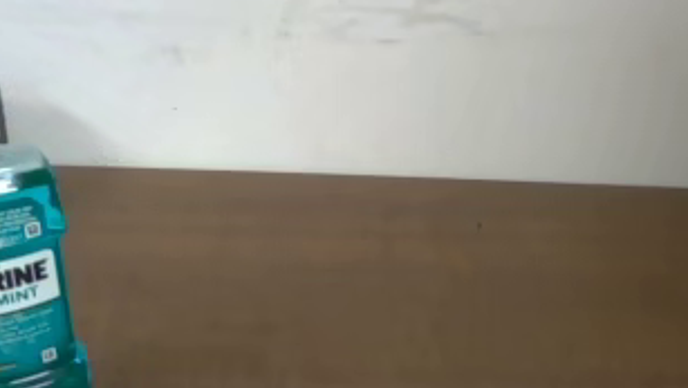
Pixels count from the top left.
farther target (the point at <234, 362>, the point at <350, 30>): the point at <350, 30>
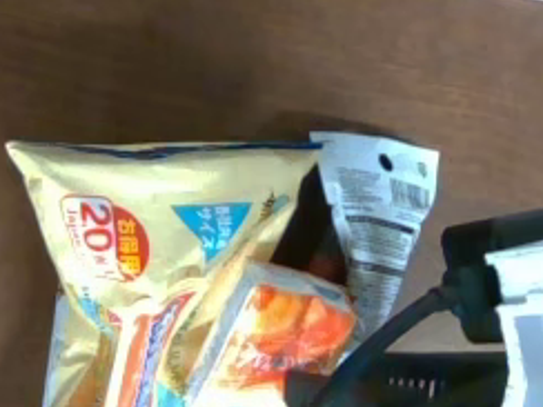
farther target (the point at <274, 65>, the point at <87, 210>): the point at <274, 65>
